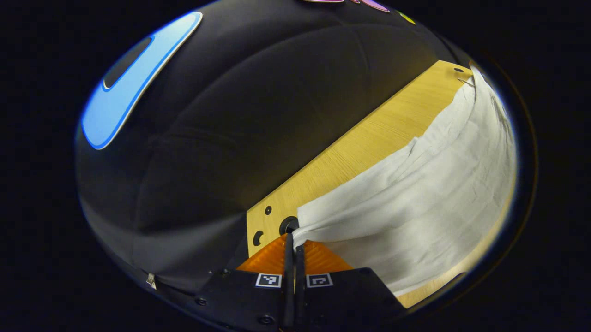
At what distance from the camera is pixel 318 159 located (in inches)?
13.33

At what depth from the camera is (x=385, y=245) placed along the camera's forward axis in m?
0.14

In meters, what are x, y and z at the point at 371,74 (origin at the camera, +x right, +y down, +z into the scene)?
(0.143, -0.202, 0.193)

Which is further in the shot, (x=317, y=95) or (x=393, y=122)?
(x=393, y=122)

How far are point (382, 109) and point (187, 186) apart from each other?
462 millimetres

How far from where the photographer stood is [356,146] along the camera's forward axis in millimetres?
284

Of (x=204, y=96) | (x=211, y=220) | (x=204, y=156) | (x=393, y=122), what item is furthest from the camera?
(x=211, y=220)

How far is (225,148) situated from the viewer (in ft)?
0.68

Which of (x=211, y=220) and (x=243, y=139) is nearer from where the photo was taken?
(x=243, y=139)

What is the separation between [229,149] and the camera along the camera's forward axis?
8.29 inches

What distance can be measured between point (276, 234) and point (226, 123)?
254 millimetres

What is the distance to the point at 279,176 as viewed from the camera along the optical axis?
1.067 feet

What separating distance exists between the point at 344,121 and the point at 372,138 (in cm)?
7.0

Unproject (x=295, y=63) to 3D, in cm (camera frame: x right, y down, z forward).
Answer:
(0.0, -15.7, 14.5)

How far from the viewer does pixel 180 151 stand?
6.60 inches

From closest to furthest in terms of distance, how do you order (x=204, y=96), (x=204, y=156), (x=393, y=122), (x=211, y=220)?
(x=204, y=96)
(x=204, y=156)
(x=393, y=122)
(x=211, y=220)

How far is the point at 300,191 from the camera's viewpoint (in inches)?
12.35

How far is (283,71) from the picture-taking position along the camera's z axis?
0.15 meters

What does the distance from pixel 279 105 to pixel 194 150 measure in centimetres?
14.5

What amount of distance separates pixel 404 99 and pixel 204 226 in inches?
25.23

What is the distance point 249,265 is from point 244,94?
0.20 metres

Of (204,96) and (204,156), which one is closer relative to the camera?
(204,96)

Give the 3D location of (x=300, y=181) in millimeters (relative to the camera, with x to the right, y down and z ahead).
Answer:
(11, 32, 335)
